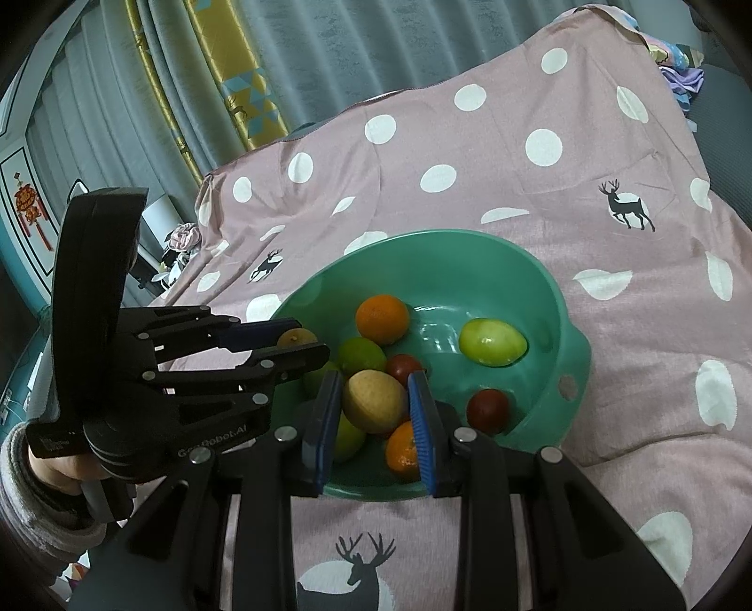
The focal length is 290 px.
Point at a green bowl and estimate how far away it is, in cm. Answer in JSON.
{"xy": [450, 278], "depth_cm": 23.9}
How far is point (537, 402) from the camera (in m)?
0.097
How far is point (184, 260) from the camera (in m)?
0.768
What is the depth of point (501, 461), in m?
0.064
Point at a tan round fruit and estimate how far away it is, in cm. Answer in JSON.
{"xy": [374, 402], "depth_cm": 10.9}
